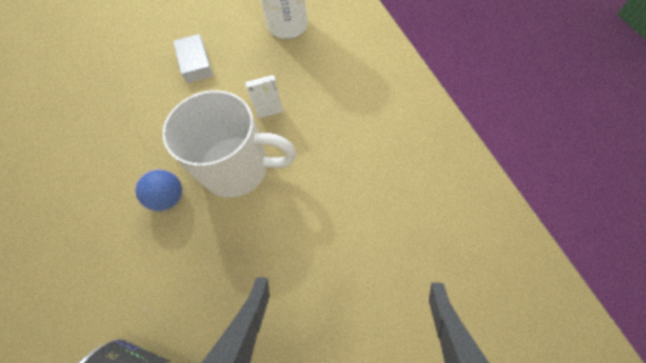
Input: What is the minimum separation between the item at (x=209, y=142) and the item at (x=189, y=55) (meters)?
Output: 0.094
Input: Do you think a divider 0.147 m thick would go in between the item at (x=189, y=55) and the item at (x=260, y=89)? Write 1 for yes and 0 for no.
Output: 0
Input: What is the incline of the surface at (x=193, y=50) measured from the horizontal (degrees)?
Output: 1
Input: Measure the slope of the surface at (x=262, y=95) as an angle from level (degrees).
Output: 90
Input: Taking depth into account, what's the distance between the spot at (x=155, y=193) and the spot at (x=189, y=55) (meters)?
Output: 0.187
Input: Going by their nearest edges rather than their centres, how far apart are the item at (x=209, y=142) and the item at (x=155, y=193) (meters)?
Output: 0.014
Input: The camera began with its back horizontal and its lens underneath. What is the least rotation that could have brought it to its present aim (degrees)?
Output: 25
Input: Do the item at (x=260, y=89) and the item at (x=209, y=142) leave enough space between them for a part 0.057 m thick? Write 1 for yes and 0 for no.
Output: 0
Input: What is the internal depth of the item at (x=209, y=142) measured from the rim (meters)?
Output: 0.073
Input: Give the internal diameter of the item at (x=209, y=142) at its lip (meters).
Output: 0.072
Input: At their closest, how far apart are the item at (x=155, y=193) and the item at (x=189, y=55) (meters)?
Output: 0.127
